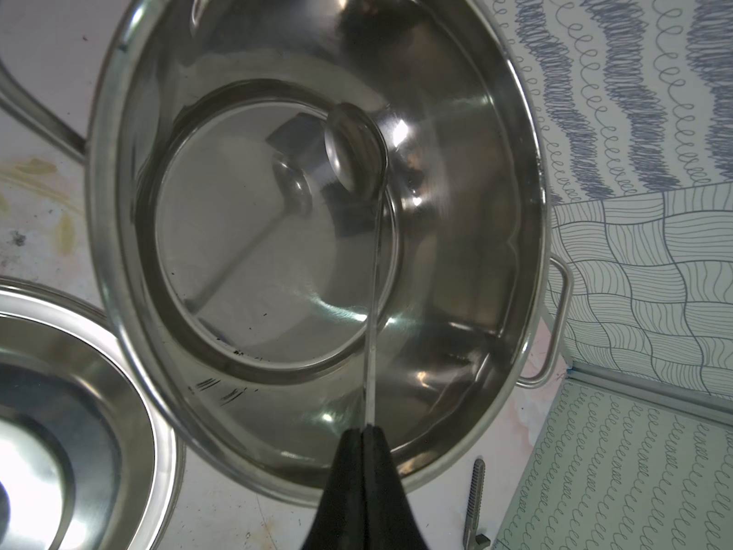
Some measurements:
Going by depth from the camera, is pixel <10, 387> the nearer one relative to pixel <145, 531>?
yes

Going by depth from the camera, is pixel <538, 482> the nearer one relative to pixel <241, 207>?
no

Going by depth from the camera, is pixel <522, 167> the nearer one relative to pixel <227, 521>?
yes

